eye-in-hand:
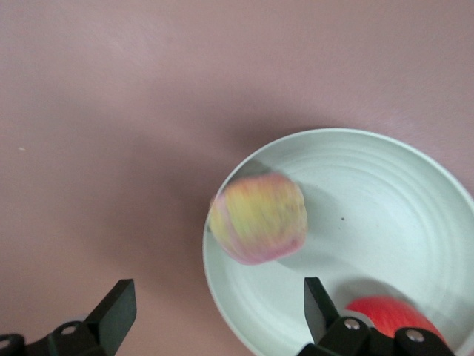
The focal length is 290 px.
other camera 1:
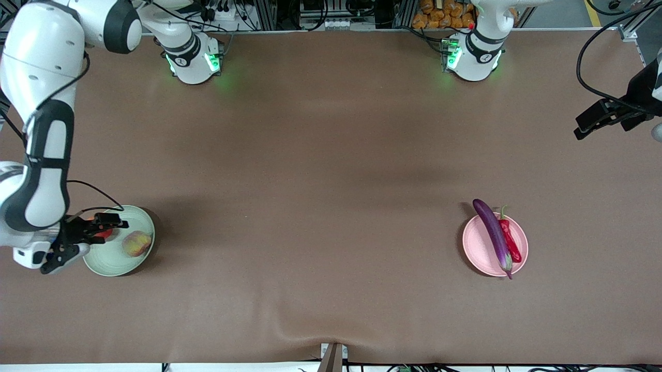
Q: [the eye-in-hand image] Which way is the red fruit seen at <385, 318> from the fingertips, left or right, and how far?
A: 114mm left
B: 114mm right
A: B
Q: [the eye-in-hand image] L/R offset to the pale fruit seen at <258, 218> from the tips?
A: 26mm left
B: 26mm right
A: B
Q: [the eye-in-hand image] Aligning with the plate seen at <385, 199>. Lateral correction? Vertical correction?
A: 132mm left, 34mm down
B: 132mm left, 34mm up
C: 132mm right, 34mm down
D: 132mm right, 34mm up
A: D
